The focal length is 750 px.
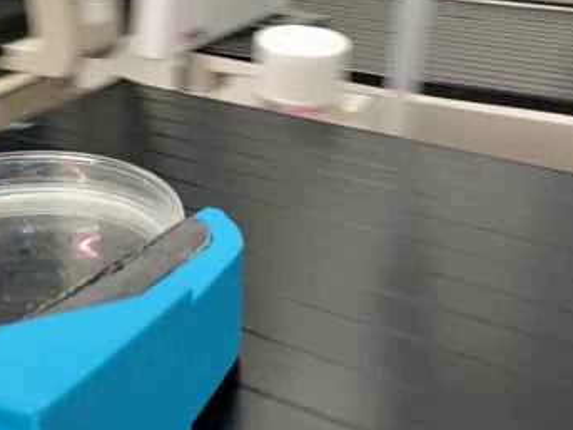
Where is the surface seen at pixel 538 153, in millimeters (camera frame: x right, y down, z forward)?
(128, -31, 378)

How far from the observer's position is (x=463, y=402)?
0.18 metres

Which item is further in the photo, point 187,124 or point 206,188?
point 187,124

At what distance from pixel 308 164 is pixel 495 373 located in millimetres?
129

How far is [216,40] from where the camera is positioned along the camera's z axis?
46.3 cm

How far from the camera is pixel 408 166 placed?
297 mm

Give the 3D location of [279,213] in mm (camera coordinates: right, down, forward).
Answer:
(-2, -1, 259)

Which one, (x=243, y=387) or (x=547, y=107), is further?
(x=547, y=107)

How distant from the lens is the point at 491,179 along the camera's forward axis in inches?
11.25

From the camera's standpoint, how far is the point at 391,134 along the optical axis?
322 mm

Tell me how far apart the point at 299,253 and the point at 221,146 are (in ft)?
0.29

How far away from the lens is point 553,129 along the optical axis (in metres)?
0.37

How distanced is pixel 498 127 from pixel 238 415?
256 millimetres

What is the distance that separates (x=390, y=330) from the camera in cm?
20.1

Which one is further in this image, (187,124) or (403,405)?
(187,124)

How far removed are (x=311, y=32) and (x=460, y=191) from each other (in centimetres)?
12.8

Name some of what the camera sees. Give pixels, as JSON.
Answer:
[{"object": "petri dish", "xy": [45, 240]}]

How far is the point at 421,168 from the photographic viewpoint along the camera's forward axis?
0.29 meters
